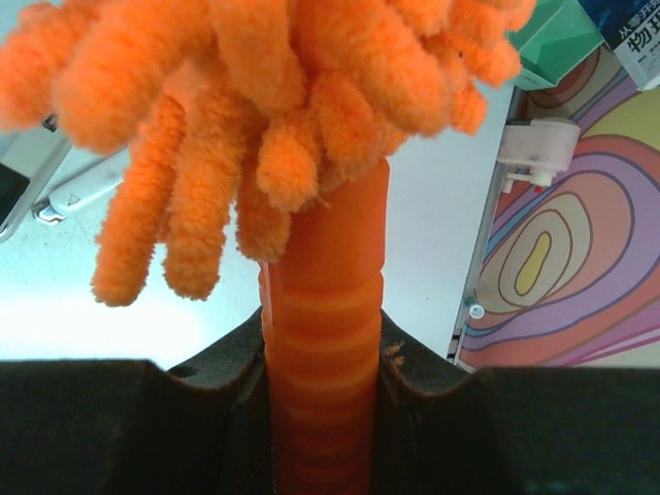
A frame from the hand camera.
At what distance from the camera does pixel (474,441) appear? around 36 mm
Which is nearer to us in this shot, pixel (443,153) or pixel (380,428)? pixel (380,428)
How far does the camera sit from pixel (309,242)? around 72 mm
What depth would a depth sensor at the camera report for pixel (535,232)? around 568 mm
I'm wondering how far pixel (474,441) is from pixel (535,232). around 601 mm
